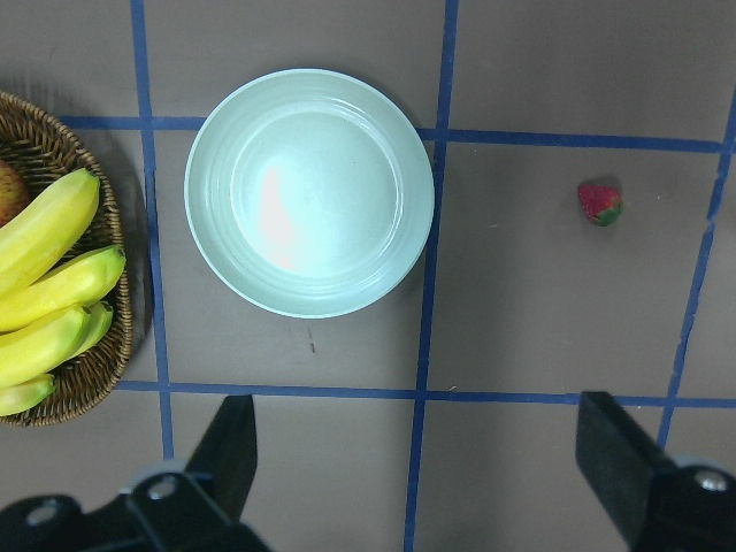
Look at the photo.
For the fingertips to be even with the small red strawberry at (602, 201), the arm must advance 11.2 in.
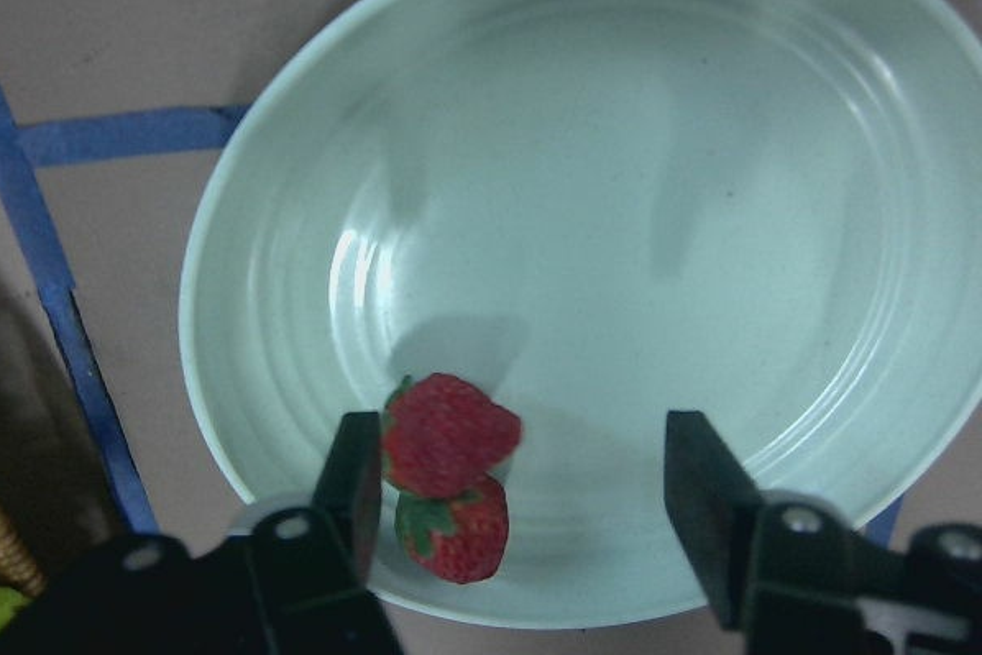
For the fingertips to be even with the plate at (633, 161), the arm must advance 1.2 in.
